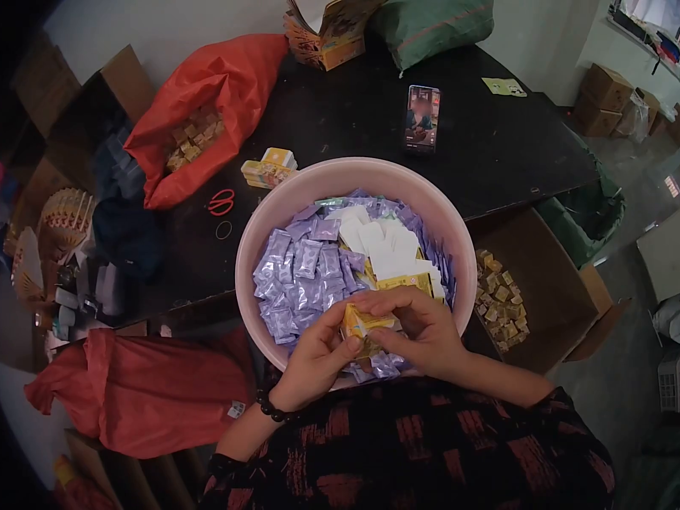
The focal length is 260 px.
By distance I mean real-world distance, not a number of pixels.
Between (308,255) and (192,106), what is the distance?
1.994 ft

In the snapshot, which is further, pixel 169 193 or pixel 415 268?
pixel 169 193

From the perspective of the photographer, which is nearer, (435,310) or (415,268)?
(435,310)

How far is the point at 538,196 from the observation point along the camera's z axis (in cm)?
47.0

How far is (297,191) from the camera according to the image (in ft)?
1.304

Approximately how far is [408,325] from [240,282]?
9.94 inches

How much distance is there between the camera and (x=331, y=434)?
0.217m

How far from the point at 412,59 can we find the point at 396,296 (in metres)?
0.771

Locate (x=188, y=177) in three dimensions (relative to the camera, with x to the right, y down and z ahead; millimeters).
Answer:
(-423, -208, 609)

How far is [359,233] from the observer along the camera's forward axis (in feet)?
1.207

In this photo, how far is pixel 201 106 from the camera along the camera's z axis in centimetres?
67.9

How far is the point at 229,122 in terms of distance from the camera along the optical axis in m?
0.554

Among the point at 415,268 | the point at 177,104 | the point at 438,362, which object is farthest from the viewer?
the point at 177,104

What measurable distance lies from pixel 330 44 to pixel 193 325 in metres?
1.357

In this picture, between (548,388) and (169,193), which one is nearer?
(548,388)

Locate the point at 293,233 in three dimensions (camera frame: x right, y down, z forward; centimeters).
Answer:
(-7.2, -3.4, 40.5)

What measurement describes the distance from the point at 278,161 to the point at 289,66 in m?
0.593

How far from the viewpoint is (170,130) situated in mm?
590

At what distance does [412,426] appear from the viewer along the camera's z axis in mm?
208

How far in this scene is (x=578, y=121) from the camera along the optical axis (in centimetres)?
96.3

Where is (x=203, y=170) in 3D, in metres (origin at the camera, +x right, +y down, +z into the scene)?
(-0.376, -0.224, 0.613)

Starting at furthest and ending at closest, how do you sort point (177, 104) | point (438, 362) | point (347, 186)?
1. point (177, 104)
2. point (347, 186)
3. point (438, 362)

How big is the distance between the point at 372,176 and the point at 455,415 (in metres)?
0.348
